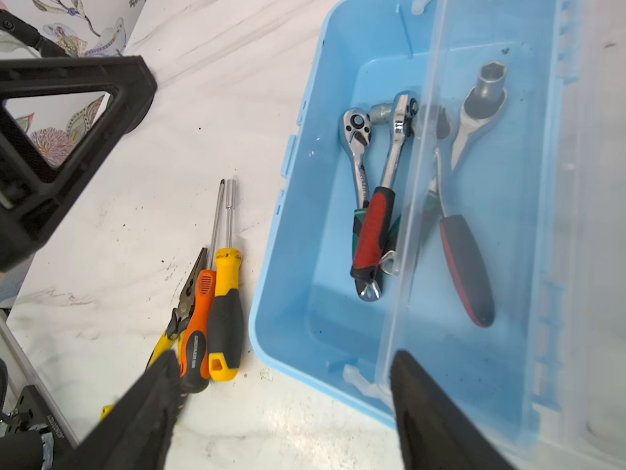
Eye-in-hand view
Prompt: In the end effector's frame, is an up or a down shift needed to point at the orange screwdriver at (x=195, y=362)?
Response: In the gripper's frame, the vertical direction toward the orange screwdriver at (x=195, y=362) is down.

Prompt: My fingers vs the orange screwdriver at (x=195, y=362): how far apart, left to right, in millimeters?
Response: Around 75 millimeters left.

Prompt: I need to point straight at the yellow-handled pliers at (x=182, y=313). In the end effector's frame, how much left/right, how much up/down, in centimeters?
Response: The gripper should go 10 centimeters left and 17 centimeters down.

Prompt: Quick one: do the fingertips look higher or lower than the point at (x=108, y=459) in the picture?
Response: In the picture, the fingertips appear higher than the point at (x=108, y=459).

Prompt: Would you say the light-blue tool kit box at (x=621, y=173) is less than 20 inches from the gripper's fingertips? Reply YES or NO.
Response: YES

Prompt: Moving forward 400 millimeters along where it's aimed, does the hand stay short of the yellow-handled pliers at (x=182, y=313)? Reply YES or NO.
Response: NO

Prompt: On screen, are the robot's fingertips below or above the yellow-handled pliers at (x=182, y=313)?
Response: The robot's fingertips appear below the yellow-handled pliers at (x=182, y=313) in the frame.

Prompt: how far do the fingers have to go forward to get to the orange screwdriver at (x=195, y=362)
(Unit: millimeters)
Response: Estimated 128 millimeters.

